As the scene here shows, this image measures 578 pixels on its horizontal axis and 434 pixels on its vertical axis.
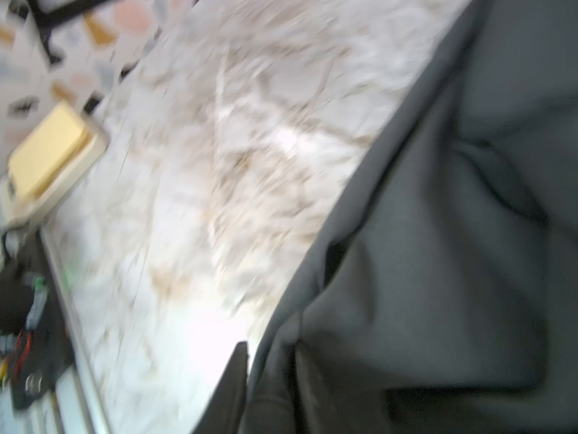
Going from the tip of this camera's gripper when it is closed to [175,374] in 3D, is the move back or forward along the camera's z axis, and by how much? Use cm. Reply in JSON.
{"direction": "forward", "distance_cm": 10.9}

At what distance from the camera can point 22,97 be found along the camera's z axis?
379 mm

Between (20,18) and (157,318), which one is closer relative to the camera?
(157,318)

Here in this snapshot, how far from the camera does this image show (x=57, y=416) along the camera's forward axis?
21.7cm

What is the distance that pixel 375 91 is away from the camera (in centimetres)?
25.3

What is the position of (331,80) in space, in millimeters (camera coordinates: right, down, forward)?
(47, -143, 274)

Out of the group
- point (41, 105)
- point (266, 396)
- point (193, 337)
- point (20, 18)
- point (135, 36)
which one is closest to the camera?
point (266, 396)

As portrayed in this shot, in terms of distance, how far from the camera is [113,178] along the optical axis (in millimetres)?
321

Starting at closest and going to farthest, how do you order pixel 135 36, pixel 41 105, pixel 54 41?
pixel 54 41, pixel 41 105, pixel 135 36

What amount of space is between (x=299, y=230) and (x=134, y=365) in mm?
192

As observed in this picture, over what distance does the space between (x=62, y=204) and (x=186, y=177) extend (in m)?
0.219

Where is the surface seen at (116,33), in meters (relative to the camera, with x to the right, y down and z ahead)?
(-0.321, -0.320, 0.425)

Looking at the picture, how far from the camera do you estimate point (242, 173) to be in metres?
0.261

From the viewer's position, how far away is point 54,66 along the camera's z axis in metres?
0.389

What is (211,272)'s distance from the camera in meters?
0.229

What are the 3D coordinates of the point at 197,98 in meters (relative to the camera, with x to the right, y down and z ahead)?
(-0.129, -0.155, 0.330)

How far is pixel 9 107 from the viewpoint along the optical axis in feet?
1.226

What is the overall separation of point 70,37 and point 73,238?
33.7 centimetres

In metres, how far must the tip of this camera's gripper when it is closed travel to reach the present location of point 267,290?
0.115

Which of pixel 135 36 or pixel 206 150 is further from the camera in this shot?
pixel 135 36

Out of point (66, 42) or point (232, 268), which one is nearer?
point (232, 268)

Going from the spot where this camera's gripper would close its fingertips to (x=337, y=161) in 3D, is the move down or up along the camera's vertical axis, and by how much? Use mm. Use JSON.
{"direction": "up", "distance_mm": 99}

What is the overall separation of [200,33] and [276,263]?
0.393 metres

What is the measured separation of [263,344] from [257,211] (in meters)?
0.159

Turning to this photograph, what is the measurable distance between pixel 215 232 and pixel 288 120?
14.0cm

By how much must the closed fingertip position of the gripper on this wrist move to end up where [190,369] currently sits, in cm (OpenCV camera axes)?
(-7.6, 7.2, 10.7)

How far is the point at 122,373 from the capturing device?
21.7 cm
